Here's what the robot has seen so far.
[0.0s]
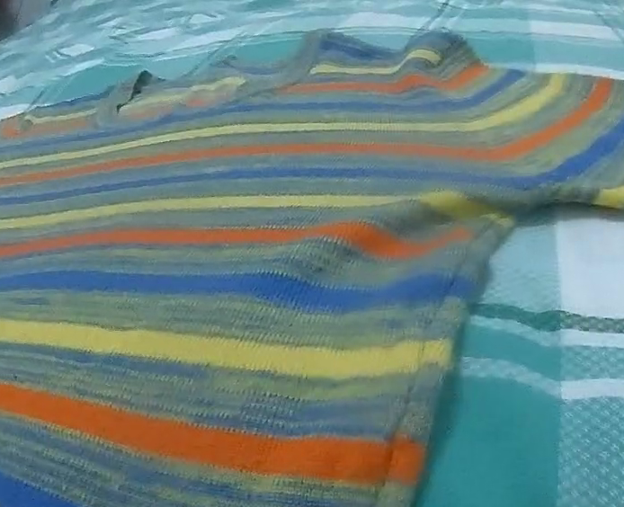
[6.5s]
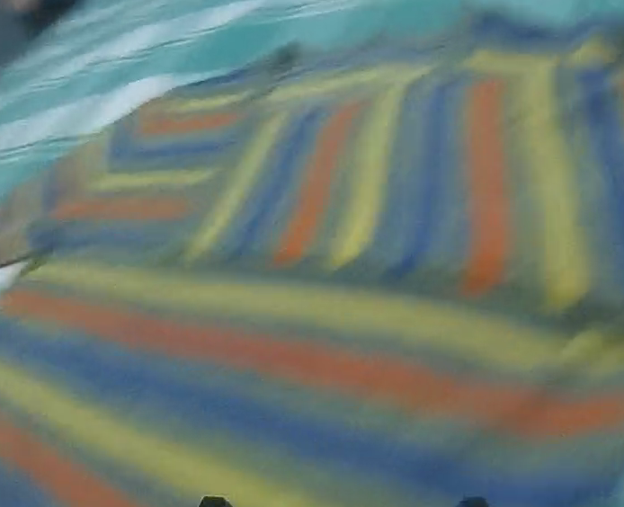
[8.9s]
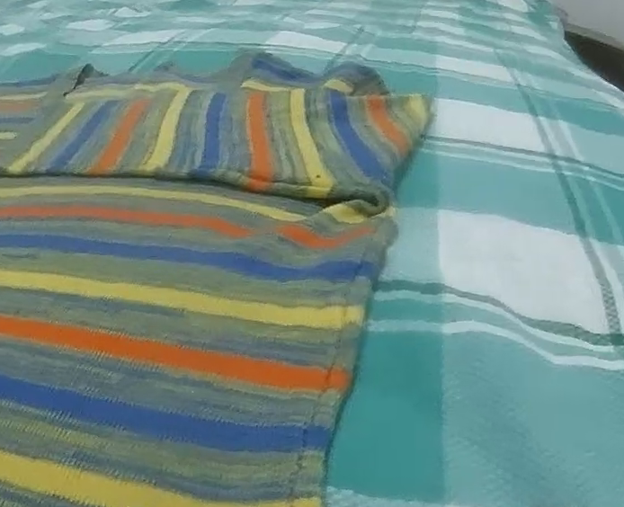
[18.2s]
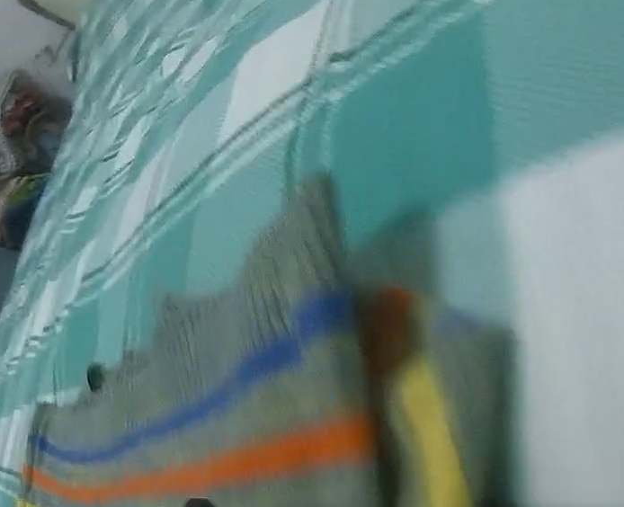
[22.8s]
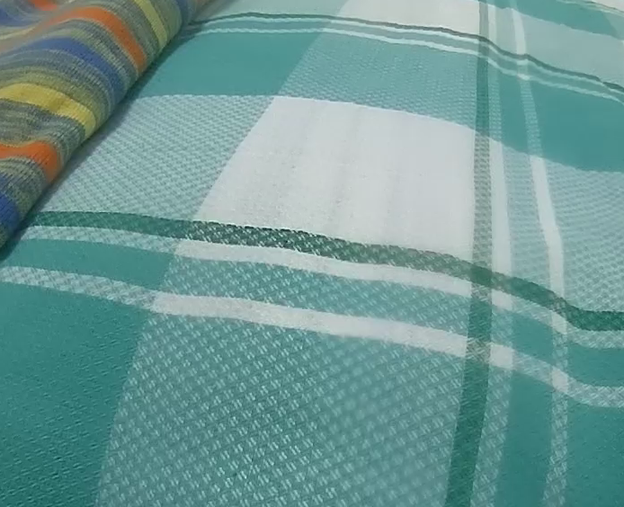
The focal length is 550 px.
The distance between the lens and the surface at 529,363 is 10.5 cm.
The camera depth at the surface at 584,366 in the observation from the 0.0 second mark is 12.2 cm.
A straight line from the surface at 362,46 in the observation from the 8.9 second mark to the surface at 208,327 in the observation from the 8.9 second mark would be 44.3 cm long.
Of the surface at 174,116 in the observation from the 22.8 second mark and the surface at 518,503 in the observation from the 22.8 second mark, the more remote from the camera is the surface at 174,116 in the observation from the 22.8 second mark.
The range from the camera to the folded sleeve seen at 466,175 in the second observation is 22.4 cm.
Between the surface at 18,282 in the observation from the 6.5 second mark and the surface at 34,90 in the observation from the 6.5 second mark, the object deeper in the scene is the surface at 34,90 in the observation from the 6.5 second mark.
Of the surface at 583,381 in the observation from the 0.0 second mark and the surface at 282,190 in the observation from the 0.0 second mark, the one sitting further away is the surface at 282,190 in the observation from the 0.0 second mark.
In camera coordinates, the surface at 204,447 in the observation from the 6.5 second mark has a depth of 18.7 cm.
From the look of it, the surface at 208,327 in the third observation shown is 17.9 cm from the camera.
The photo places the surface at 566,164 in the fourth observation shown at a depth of 9.8 cm.
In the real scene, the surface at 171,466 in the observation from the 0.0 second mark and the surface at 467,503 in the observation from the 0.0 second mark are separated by 6.3 cm, point to point.
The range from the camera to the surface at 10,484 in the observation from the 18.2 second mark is 49.0 cm.
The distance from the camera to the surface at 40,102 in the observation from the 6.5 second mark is 73.0 cm.
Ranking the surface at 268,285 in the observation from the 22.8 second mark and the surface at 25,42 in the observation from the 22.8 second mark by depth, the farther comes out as the surface at 25,42 in the observation from the 22.8 second mark.
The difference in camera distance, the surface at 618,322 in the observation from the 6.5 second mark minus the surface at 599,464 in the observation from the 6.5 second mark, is 2.6 cm.
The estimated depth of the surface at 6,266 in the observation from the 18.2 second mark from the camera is 198.7 cm.
